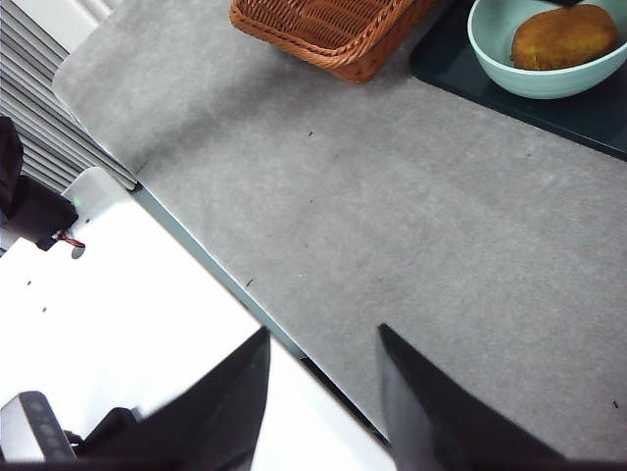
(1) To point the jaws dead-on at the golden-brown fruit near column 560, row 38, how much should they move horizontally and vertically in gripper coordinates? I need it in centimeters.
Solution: Move the gripper 16.9 cm right and 8.8 cm up.
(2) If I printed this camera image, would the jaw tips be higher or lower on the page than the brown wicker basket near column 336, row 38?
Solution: In the camera image, the jaw tips appear lower than the brown wicker basket near column 336, row 38.
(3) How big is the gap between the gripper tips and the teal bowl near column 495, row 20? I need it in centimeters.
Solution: 33.6 cm, roughly.
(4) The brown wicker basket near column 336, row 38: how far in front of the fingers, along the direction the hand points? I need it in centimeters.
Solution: 40.3 cm forward.
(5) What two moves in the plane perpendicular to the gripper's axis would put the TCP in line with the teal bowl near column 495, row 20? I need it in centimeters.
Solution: The alignment correction needed for the teal bowl near column 495, row 20 in gripper coordinates is 13.9 cm right and 10.3 cm up.
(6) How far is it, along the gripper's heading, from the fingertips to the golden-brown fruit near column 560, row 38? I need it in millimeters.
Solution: 239 mm from the fingertips.
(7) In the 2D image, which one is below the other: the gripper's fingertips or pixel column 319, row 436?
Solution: In the 2D image, pixel column 319, row 436 is below the gripper's fingertips.
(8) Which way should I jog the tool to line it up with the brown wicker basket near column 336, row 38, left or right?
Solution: It's right for the brown wicker basket near column 336, row 38.
